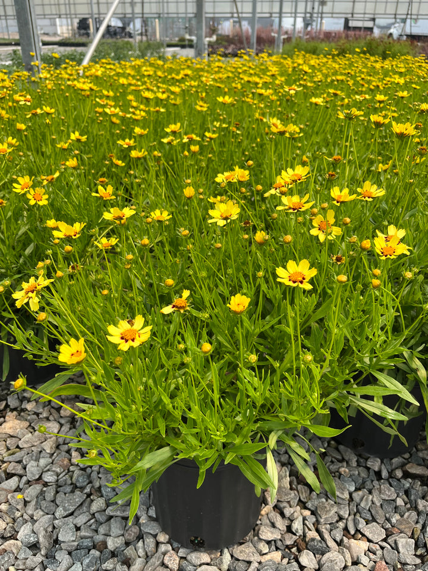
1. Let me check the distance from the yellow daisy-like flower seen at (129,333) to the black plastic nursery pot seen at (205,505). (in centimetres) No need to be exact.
34
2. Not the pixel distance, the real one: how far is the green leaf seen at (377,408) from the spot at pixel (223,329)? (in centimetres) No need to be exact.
25
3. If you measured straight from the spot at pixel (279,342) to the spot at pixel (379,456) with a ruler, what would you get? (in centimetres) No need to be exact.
33
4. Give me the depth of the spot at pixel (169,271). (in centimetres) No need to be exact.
117
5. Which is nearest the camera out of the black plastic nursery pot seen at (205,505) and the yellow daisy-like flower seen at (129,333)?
yellow daisy-like flower
